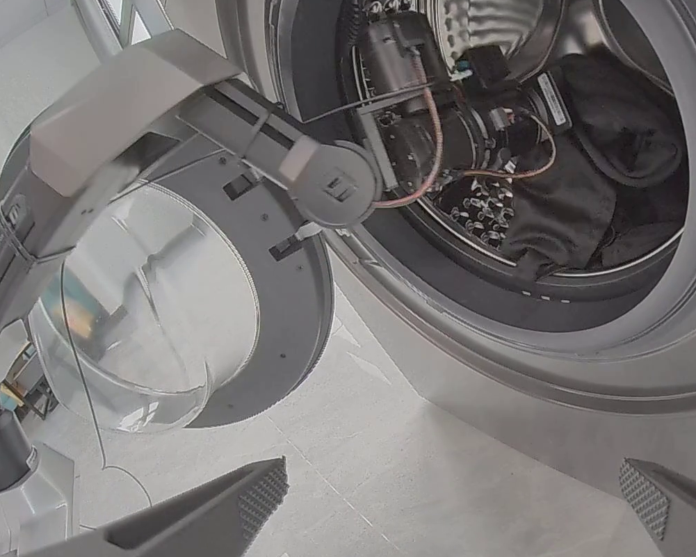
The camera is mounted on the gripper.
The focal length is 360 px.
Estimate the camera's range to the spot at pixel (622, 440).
~24.0 cm
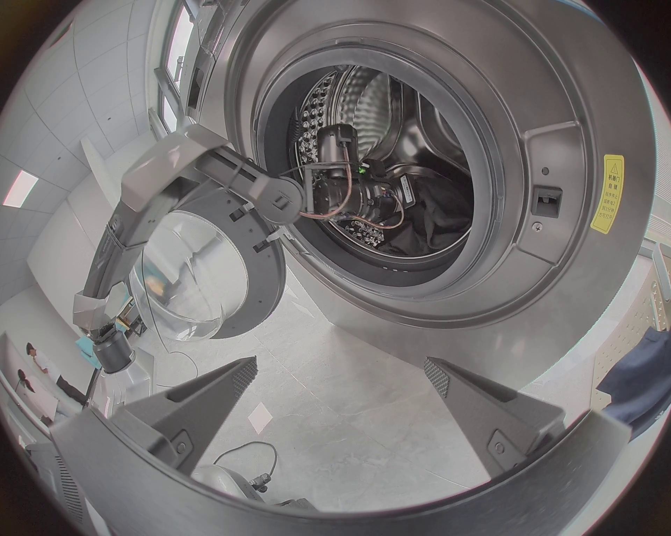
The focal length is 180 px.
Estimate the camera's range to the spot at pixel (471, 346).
~22.2 cm
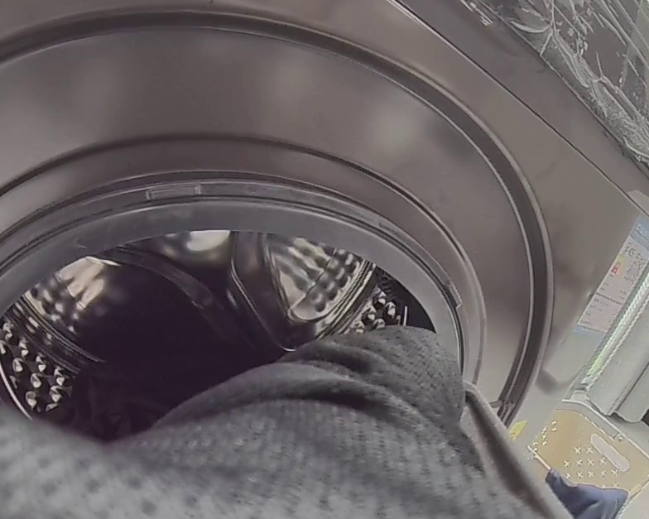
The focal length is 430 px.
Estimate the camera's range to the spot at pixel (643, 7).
~19.1 cm
